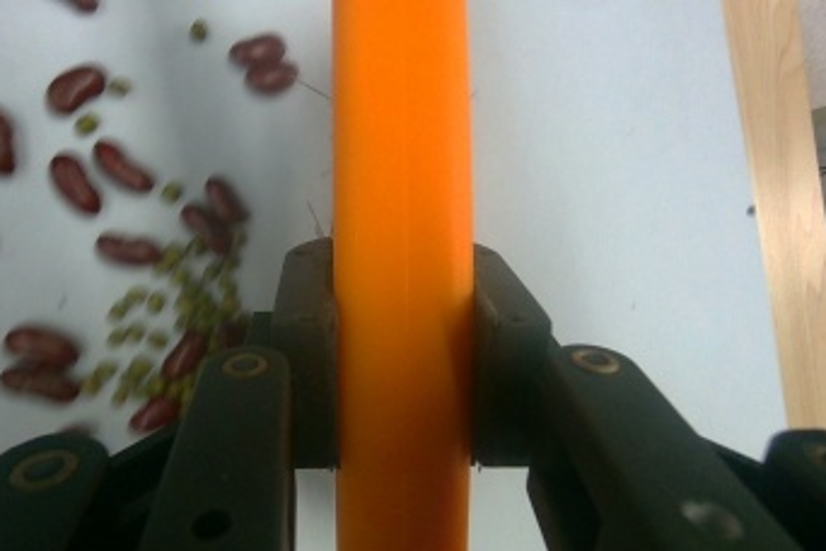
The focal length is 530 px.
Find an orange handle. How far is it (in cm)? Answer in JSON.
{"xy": [402, 235], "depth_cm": 6.9}
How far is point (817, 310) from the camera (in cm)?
29.7
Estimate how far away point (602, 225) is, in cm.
21.0
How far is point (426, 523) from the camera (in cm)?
7.2
